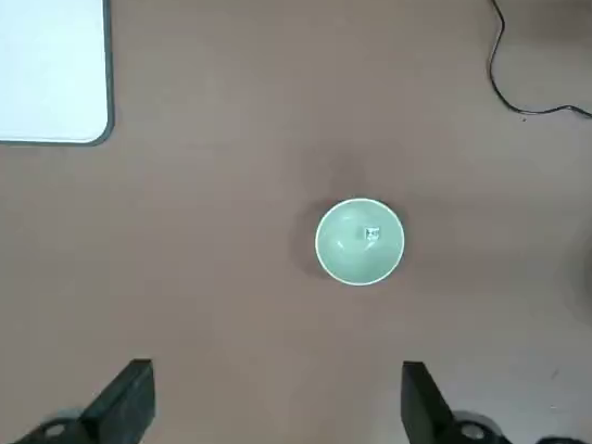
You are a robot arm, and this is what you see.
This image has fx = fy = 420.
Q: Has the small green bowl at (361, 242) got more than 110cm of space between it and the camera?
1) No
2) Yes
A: 1)
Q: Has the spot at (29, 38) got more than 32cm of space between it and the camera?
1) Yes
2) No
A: 1)
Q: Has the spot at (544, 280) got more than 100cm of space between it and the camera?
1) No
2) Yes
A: 1)
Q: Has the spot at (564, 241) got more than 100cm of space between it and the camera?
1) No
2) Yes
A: 1)
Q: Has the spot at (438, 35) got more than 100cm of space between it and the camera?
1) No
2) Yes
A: 1)
